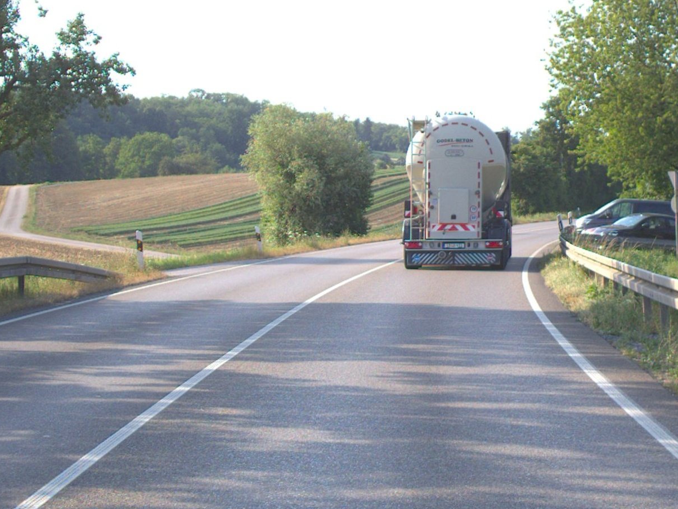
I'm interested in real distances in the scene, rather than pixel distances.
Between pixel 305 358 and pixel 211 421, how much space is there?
548 centimetres

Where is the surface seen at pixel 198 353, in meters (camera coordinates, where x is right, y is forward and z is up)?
(-1.43, 19.83, -1.01)

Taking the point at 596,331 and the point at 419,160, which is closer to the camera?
the point at 596,331

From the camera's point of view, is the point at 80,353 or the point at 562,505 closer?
the point at 562,505

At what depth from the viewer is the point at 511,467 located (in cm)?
1115

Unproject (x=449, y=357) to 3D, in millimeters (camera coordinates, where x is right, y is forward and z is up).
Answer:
(1100, 19084, -1017)

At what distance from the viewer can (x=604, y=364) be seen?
18.5 meters

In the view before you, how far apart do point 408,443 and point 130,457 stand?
1.82m

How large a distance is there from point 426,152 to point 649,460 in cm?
3546

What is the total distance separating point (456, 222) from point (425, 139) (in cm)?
215

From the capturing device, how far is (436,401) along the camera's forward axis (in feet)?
49.1

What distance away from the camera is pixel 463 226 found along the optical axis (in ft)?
152

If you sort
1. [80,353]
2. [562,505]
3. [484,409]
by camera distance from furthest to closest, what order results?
[80,353]
[484,409]
[562,505]

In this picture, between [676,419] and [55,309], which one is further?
[55,309]

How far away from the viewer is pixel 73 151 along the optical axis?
6025 cm

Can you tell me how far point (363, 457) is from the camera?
11547mm

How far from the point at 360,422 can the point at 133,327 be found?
422 inches

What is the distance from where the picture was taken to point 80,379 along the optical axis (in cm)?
1698

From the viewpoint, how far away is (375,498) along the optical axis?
33.0 feet

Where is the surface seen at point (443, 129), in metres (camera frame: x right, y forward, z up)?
(2.53, 46.48, 3.01)

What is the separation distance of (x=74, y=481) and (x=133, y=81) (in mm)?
50331

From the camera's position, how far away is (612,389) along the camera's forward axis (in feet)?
52.0

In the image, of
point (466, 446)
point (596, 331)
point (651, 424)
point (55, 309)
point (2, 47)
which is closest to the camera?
point (466, 446)
